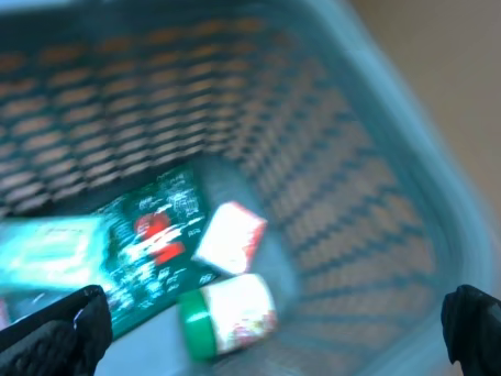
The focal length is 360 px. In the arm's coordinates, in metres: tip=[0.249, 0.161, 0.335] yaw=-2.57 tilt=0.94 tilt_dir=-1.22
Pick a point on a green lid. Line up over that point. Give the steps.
Green lid: at (199, 335)
Where the gripper would land: (195, 335)
Error right in the picture ≈ 0.005 m
Error up in the picture ≈ 0.000 m
Picture right, in the arm's axes = (cos(yaw), sin(yaw)) = (cos(-2.57), sin(-2.57)) = (-0.841, -0.541)
Picture up, in the arm's axes = (-sin(yaw), cos(yaw)) = (0.541, -0.841)
Move = error right · picture right + error up · picture up = 0.005 · (-0.841, -0.541) + 0.000 · (0.541, -0.841) = (-0.004, -0.003) m
New position = tip + move = (0.249, 0.161) + (-0.004, -0.003) = (0.245, 0.158) m
Length of the move = √((-0.004)² + (-0.003)²) = 0.005 m
Already lined up (within 0.02 m)? 0.005 < 0.02, so yes
